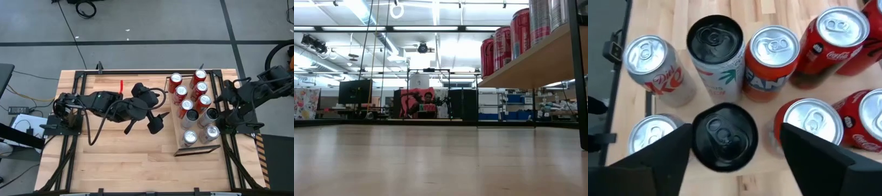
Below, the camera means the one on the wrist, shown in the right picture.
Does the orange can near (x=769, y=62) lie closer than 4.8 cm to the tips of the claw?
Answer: no
